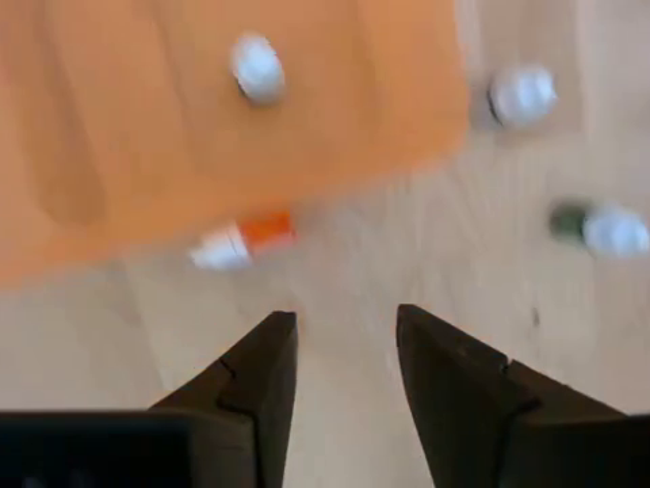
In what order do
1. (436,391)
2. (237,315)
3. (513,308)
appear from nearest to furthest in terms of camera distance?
(436,391) < (237,315) < (513,308)

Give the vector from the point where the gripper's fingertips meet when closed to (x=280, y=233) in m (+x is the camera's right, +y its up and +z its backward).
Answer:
(-0.027, 0.024, -0.093)

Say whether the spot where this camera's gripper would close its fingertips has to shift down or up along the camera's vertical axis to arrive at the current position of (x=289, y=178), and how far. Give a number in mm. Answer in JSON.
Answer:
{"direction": "up", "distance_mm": 49}

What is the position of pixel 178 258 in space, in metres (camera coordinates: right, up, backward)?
(-0.068, -0.007, -0.199)

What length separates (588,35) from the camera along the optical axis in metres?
0.211

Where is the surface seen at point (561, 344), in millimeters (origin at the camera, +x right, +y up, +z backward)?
(125, -54, -236)

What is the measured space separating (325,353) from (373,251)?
56 millimetres

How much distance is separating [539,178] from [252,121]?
5.58 inches

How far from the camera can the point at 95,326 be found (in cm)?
19.8

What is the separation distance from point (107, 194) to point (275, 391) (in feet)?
0.511

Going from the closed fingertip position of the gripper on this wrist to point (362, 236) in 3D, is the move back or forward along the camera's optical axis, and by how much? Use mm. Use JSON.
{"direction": "forward", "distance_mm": 100}

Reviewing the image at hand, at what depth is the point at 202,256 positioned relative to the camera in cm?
20.0

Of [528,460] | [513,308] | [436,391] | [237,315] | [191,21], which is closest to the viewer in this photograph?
[528,460]

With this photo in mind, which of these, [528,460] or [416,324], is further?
[416,324]

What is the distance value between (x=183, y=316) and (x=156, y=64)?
0.113 meters

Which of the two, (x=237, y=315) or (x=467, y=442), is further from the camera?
(x=237, y=315)

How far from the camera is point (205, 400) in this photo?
0.193 ft

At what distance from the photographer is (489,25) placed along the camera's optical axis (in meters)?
0.203

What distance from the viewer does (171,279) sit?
20.0cm

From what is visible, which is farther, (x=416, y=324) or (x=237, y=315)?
(x=237, y=315)

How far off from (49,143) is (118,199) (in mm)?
37

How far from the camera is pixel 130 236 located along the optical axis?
0.193 m

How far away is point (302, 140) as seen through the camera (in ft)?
0.651

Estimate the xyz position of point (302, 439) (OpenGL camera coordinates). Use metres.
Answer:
(-0.012, -0.101, -0.223)

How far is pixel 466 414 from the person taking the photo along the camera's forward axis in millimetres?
71

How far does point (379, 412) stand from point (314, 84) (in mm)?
165

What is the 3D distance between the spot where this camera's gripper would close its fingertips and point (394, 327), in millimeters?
116
